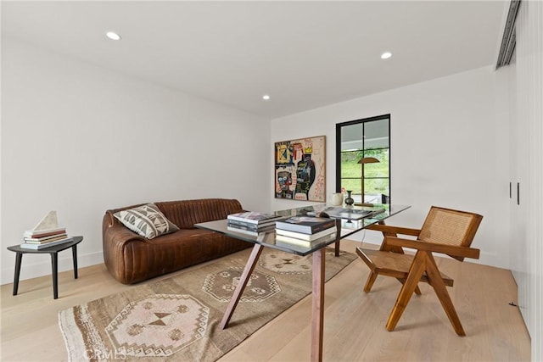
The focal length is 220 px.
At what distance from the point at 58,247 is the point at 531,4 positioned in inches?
152

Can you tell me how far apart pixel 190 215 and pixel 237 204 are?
88 cm

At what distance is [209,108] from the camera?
3873mm

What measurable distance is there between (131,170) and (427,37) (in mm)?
3699

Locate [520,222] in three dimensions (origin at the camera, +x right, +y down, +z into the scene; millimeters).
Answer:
(1962, 328, 1758)

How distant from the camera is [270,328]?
5.06ft

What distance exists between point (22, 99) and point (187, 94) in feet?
6.10

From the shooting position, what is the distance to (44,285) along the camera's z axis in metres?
2.17

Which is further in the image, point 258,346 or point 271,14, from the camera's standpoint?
point 271,14

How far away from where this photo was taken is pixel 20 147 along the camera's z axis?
2.26m

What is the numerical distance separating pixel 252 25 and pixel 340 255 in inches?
111

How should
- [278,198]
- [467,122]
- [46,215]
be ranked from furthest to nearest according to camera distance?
[278,198] > [467,122] > [46,215]

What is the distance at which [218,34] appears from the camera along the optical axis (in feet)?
6.83

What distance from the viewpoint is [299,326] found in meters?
1.56

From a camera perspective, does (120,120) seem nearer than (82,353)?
No

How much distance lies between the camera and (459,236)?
5.15 feet

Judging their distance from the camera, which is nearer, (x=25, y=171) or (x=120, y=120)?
(x=25, y=171)

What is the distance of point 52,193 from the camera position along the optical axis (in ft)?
7.99

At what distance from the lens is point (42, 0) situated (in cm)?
171

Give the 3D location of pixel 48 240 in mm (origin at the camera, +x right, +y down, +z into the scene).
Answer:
(-2059, 549, 2062)

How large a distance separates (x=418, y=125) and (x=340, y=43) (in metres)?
1.75

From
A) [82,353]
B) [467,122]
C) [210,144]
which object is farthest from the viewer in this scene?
[210,144]

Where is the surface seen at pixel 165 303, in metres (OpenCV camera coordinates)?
(-0.87, 1.00, 1.83)
